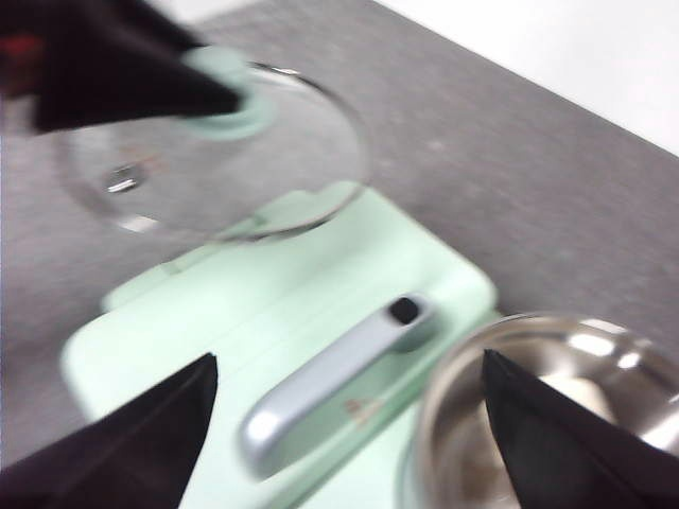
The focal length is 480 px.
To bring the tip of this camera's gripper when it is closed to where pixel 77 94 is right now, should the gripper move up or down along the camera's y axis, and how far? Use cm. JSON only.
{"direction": "up", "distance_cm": 8.8}

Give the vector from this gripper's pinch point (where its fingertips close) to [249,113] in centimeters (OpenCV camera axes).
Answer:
(-4.4, -9.1, 8.9)

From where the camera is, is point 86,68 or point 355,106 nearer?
point 86,68

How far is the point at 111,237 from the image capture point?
18.22 inches

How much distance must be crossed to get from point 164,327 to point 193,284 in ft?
0.12

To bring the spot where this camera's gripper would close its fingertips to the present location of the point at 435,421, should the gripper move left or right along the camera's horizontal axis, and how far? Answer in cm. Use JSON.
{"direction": "right", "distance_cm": 4.1}

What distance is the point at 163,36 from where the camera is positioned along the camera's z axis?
0.673 feet

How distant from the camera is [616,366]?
25.0 centimetres

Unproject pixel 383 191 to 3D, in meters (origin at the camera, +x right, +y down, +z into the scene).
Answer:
(0.038, -0.066, 0.512)

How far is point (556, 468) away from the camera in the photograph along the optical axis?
0.09 metres

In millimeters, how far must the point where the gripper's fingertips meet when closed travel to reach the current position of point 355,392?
160

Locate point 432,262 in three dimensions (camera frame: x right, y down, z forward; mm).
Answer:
(60, 7, 337)

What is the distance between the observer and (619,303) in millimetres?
425

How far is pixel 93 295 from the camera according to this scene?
421 millimetres

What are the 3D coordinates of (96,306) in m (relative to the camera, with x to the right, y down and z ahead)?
(-0.216, 0.047, 0.413)

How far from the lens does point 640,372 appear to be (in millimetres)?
244

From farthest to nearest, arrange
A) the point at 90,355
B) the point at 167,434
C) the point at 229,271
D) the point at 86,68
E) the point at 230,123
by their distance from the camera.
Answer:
the point at 229,271 > the point at 90,355 > the point at 230,123 > the point at 86,68 > the point at 167,434

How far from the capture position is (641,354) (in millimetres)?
242

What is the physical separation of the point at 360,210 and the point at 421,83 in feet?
1.14

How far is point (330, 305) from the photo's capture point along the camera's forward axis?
0.32m

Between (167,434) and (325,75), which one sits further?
(325,75)

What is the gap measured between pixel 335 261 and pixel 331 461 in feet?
0.43

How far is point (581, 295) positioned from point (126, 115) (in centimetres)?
39.3

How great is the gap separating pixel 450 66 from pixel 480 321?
0.47 m

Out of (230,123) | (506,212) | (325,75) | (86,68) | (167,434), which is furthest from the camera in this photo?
(325,75)

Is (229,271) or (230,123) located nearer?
(230,123)

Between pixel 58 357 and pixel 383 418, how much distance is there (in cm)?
27.0
